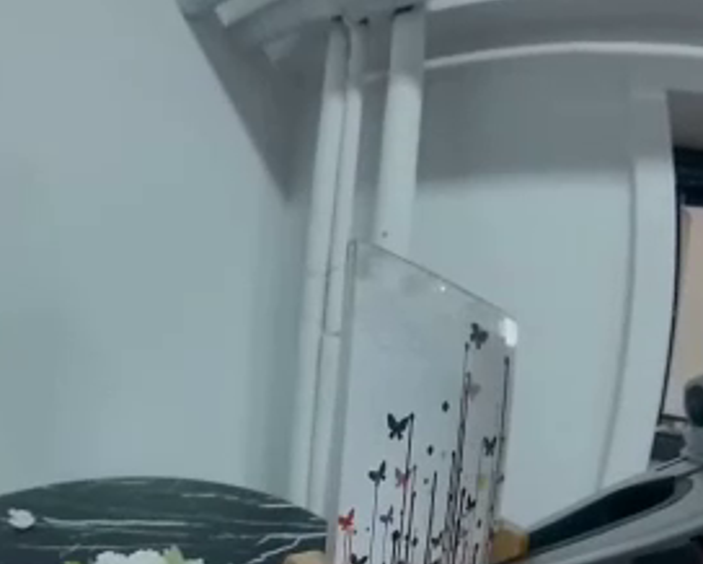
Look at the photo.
> Need depth of the panel seen at (425, 456) from the camera. Use cm.
11.0
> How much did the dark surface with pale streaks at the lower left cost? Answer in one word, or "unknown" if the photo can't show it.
Unknown
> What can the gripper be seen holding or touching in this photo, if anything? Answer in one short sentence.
The gripper can't be clearly seen holding or touching anything.
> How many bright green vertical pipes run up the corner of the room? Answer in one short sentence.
None of the vertical pipes are bright green; they are white.
